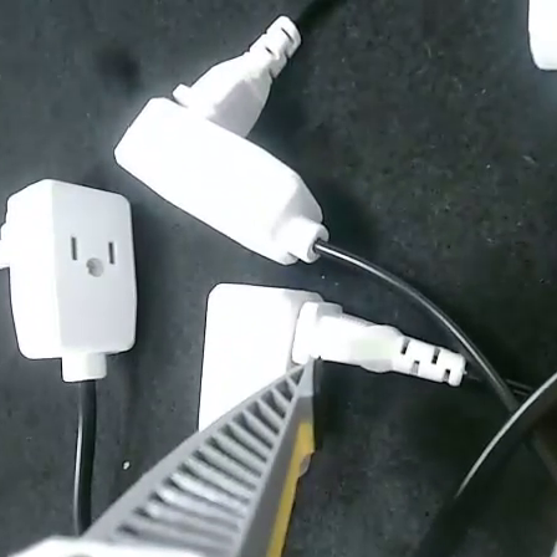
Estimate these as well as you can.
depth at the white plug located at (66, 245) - 15.5 centimeters
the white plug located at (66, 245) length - 5.5 centimeters
